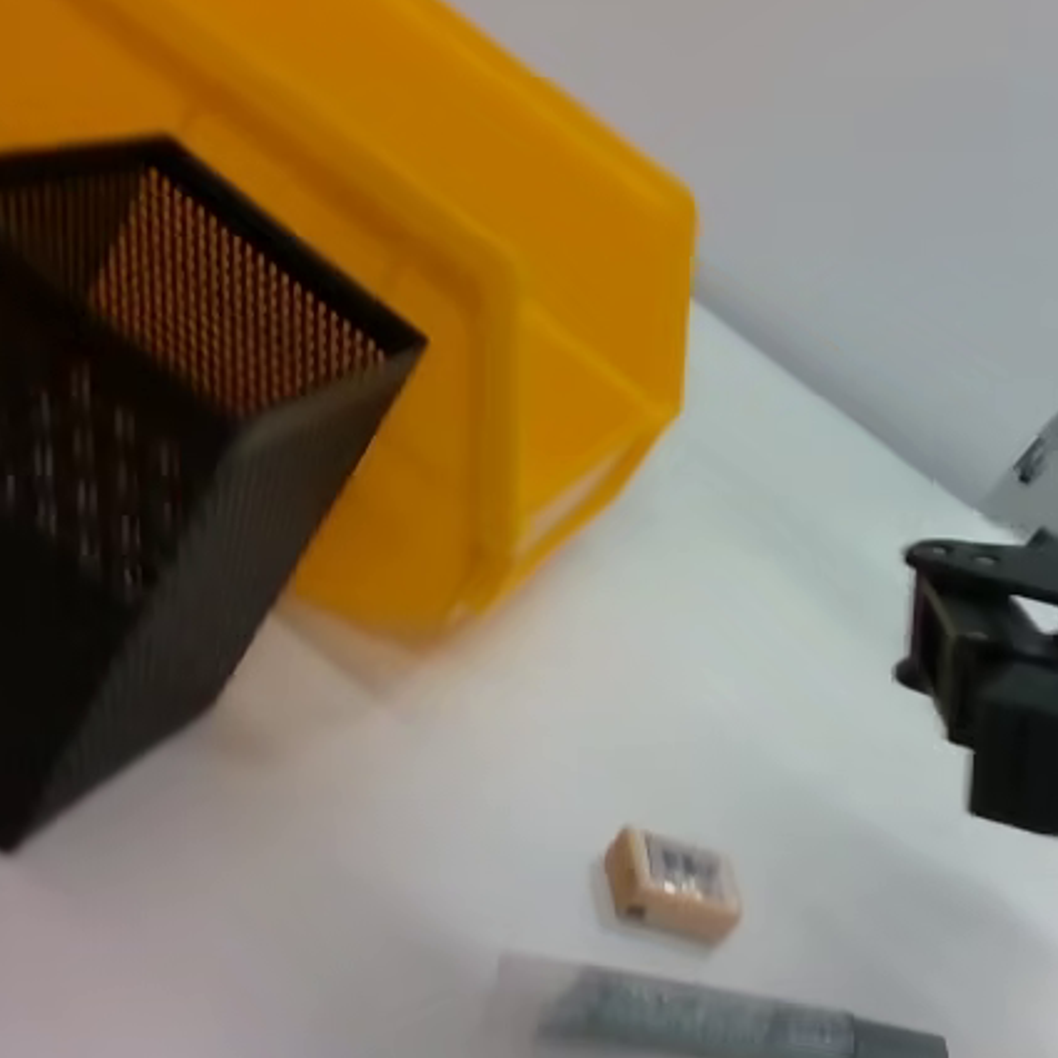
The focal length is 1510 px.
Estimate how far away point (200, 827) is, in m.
0.329
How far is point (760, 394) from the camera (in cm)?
73.3
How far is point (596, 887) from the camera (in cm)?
38.5
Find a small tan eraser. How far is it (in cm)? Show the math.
Position in the image: (675, 887)
Edges: (605, 867), (739, 904)
Apparent size = sqrt((739 - 605)**2 + (904 - 867)**2) = 139 px
Real size ~ 3.6 cm
Depth = focal length * real size / apparent size = 1510 * 3.6 / 139 = 39.1 cm
